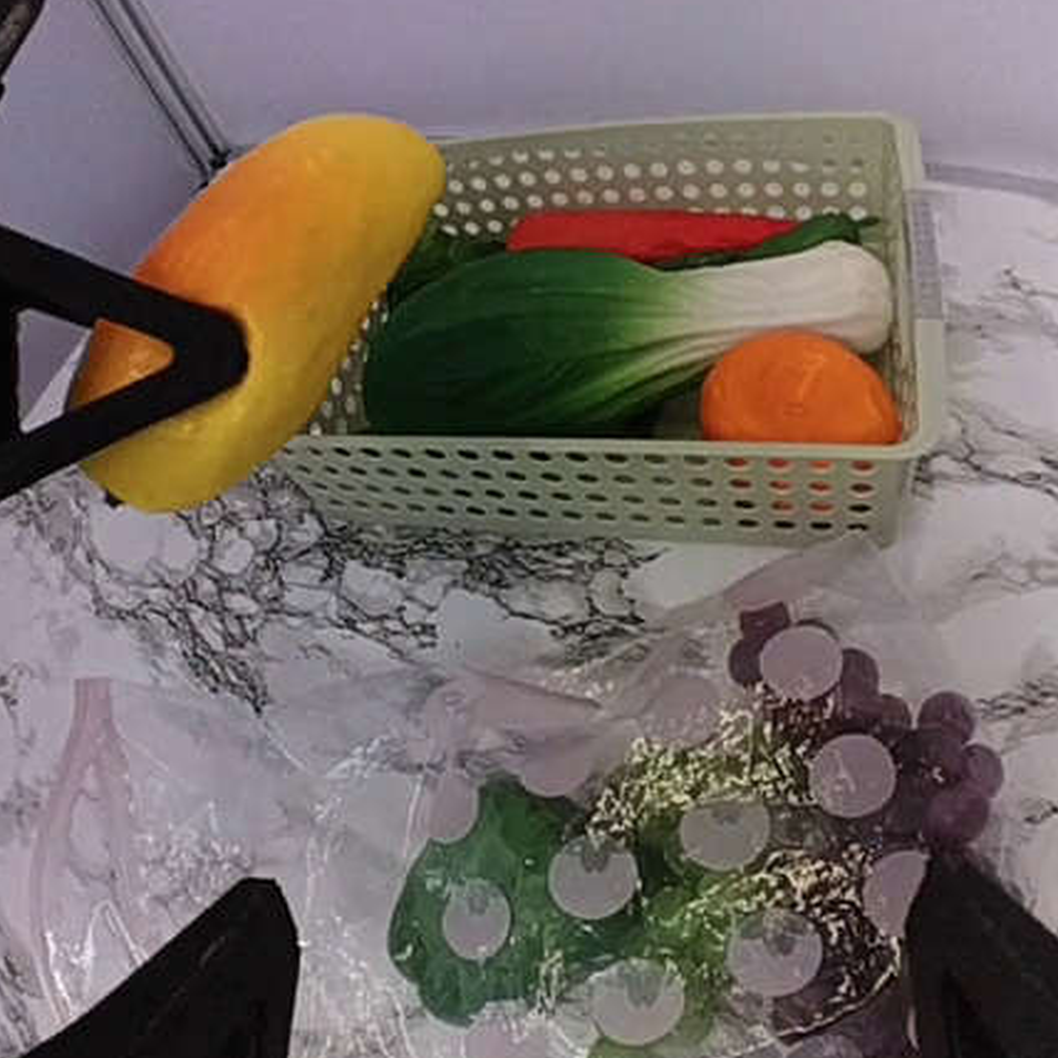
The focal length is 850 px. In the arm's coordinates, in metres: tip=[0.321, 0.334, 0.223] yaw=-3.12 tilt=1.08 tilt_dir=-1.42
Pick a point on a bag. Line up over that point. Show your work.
Bag: at (630, 865)
Where the gripper would land: (718, 968)
Error right in the image ≈ -0.023 m
Error up in the image ≈ 0.032 m
Image right, in the arm's axes = (cos(yaw), sin(yaw)) = (cos(-3.12), sin(-3.12)) = (-1.000, -0.022)
Image up, in the arm's axes = (-sin(yaw), cos(yaw)) = (0.022, -1.000)
Move = error right * image right + error up * image up = -0.023 * (-1.000, -0.022) + 0.032 * (0.022, -1.000) = (0.024, -0.031) m
New position = tip + move = (0.321, 0.334) + (0.024, -0.031) = (0.345, 0.303) m
Length of the move = sqrt(0.024^2 + (-0.031)^2) = 0.039 m
Lined up before moving (within 0.02 m)? 0.039 >= 0.02, so no
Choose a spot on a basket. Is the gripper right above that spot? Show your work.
Basket: at (680, 489)
Where the gripper would land: (718, 968)
Error right in the image ≈ -0.004 m
Error up in the image ≈ 0.174 m
Image right, in the arm's axes = (cos(yaw), sin(yaw)) = (cos(-3.12), sin(-3.12)) = (-1.000, -0.022)
Image up, in the arm's axes = (-sin(yaw), cos(yaw)) = (0.022, -1.000)
Move = error right * image right + error up * image up = -0.004 * (-1.000, -0.022) + 0.174 * (0.022, -1.000) = (0.008, -0.174) m
New position = tip + move = (0.321, 0.334) + (0.008, -0.174) = (0.329, 0.160) m
Length of the move = sqrt(0.008^2 + (-0.174)^2) = 0.174 m
Lined up (within 0.02 m)? 0.174 >= 0.02, so no
